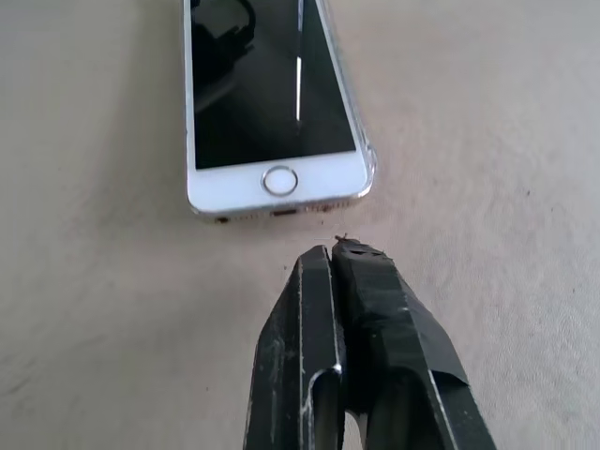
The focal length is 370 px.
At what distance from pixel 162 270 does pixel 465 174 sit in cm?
10.8

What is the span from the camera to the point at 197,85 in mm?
131

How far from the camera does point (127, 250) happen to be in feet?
0.387

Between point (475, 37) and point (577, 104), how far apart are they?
49 millimetres

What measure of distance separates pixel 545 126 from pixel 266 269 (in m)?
0.119

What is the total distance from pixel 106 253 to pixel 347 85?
100 mm

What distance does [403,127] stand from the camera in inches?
5.43

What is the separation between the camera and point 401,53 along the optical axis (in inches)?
5.95

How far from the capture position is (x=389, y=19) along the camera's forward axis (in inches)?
6.22

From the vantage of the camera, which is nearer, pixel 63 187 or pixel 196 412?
pixel 196 412

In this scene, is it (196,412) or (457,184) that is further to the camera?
(457,184)

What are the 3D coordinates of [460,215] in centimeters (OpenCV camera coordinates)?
(5.6, -0.3, 12.5)

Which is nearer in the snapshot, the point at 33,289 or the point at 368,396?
the point at 368,396

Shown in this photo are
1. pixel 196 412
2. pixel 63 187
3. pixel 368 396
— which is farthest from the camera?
pixel 63 187

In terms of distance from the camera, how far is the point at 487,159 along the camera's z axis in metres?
0.134

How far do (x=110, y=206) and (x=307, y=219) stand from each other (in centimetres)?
6.6

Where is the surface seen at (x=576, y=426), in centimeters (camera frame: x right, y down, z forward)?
(7.6, 5.5, 10.0)

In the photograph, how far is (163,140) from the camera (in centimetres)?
13.3

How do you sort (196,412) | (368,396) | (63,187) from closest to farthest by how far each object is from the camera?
1. (368,396)
2. (196,412)
3. (63,187)

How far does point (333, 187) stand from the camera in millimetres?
116

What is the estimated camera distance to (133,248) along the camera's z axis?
11.8cm

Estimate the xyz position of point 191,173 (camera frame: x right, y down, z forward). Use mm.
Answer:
(-33, -16, 117)
